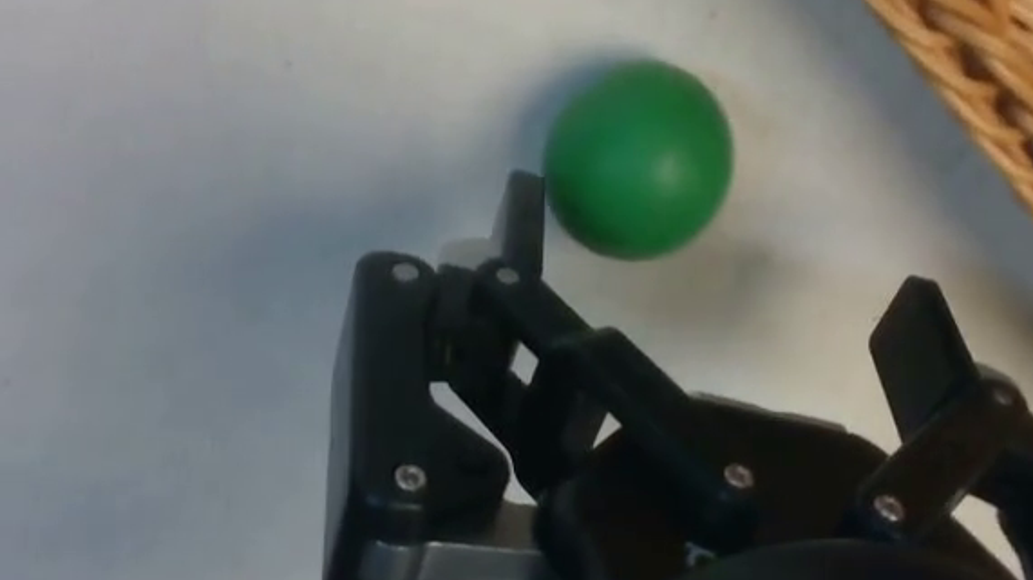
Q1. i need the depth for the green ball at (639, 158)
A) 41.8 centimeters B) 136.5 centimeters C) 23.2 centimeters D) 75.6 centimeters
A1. C)

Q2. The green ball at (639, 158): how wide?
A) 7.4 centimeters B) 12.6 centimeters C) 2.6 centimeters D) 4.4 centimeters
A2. D)

